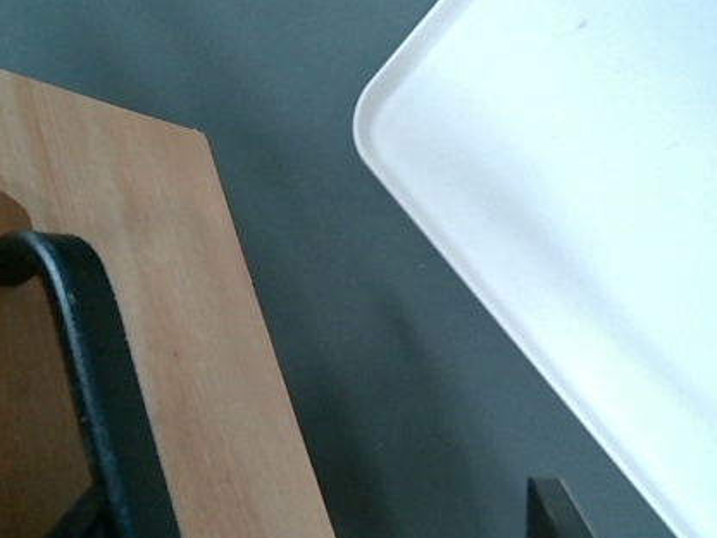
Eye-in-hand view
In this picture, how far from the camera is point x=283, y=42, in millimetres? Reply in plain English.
The camera sees point x=283, y=42 at a depth of 438 millimetres.
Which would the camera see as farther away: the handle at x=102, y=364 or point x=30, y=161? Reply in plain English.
Comparing how far the handle at x=102, y=364 and point x=30, y=161 are from the camera, the farther is point x=30, y=161.
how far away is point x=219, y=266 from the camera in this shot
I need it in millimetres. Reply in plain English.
From where the picture was taken, point x=219, y=266 is about 253 millimetres away.
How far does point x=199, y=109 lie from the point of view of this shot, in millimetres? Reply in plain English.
The estimated depth of point x=199, y=109 from the camera is 473 millimetres.
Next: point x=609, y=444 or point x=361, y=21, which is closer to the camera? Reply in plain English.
Measured from the camera, the closer of point x=609, y=444 and point x=361, y=21 is point x=609, y=444.
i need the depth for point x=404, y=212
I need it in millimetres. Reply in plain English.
Point x=404, y=212 is at a depth of 393 millimetres.
